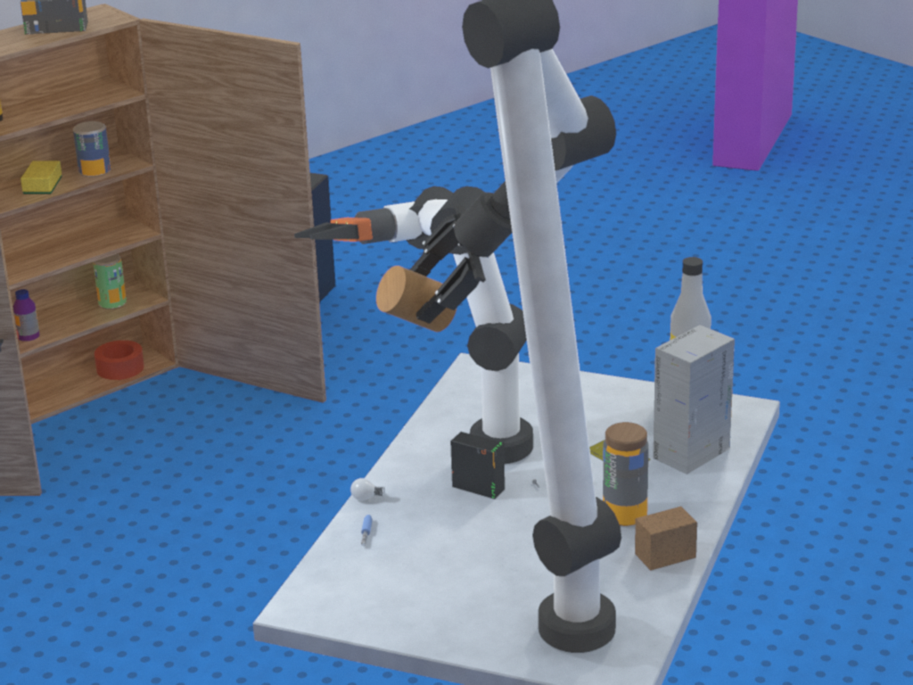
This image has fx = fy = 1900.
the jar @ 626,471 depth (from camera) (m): 2.55
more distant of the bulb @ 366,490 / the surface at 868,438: surface at 868,438
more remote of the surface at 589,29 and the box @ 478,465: surface at 589,29
